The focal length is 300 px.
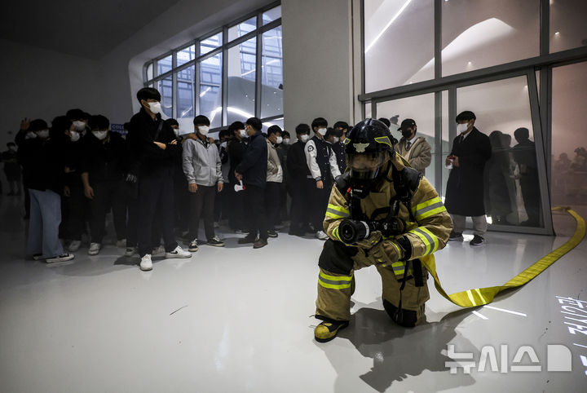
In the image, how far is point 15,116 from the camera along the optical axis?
404 inches

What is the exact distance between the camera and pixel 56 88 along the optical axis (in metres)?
11.0

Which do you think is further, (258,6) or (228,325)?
(258,6)

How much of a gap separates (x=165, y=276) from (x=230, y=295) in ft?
2.60

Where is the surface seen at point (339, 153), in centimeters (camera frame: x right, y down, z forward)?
(69, -64, 443)

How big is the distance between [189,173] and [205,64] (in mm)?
7012

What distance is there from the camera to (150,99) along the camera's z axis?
2.71 m

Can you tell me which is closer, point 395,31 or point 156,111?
point 156,111

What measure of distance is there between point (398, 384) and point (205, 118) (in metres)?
3.23

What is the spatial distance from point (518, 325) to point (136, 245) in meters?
3.53

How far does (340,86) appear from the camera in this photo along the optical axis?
5441 mm

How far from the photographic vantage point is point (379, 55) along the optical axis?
17.9ft

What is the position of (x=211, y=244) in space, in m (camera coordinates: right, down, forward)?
(-1.06, 0.62, 3.82)

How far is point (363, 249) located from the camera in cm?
154

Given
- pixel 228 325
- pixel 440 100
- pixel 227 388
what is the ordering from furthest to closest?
pixel 440 100 > pixel 228 325 > pixel 227 388

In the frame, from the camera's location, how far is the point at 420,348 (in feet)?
4.78

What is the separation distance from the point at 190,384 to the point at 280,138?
13.0 feet

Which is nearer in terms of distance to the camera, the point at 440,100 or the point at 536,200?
the point at 536,200

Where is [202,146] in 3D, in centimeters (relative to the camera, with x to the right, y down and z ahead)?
(-109, -60, 354)

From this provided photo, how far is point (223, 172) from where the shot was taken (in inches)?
201

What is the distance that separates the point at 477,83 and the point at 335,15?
107 inches

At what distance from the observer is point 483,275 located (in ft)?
8.32

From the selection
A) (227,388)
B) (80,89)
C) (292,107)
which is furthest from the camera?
(80,89)
